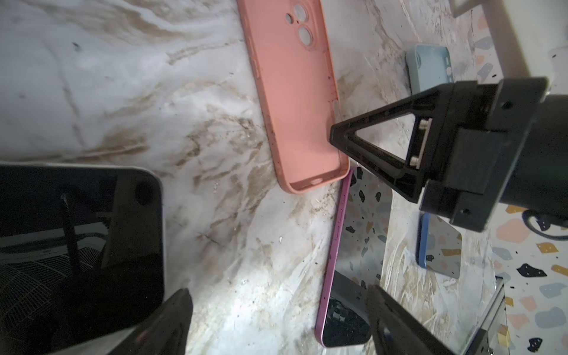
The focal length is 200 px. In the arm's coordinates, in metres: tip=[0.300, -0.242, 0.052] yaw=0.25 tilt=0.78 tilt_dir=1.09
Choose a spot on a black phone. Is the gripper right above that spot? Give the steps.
Black phone: at (80, 240)
Where the gripper would land: (241, 275)
Error right in the picture ≈ -0.076 m
Error up in the picture ≈ 0.030 m
Picture right, in the arm's axes = (cos(yaw), sin(yaw)) = (cos(0.25), sin(0.25)) = (0.969, 0.247)
Picture up, in the arm's axes = (-sin(yaw), cos(yaw)) = (-0.247, 0.969)
Move = error right * picture right + error up * picture up = -0.076 * (0.969, 0.247) + 0.030 * (-0.247, 0.969) = (-0.081, 0.010) m
Goal = tip + move = (0.300, -0.242) + (-0.081, 0.010) = (0.219, -0.232) m
Length of the move = sqrt((-0.081)^2 + 0.010^2) = 0.082 m
Lined up (within 0.02 m)? 0.082 >= 0.02, so no
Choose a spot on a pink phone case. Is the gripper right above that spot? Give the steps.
Pink phone case: at (295, 101)
Where the gripper would land: (241, 275)
Error right in the picture ≈ 0.043 m
Error up in the picture ≈ 0.120 m
Picture right, in the arm's axes = (cos(yaw), sin(yaw)) = (cos(0.25), sin(0.25)) = (0.969, 0.247)
Picture up, in the arm's axes = (-sin(yaw), cos(yaw)) = (-0.247, 0.969)
Move = error right * picture right + error up * picture up = 0.043 * (0.969, 0.247) + 0.120 * (-0.247, 0.969) = (0.012, 0.127) m
Goal = tip + move = (0.300, -0.242) + (0.012, 0.127) = (0.312, -0.115) m
Length of the move = sqrt(0.012^2 + 0.127^2) = 0.128 m
Lined up (within 0.02 m)? 0.128 >= 0.02, so no
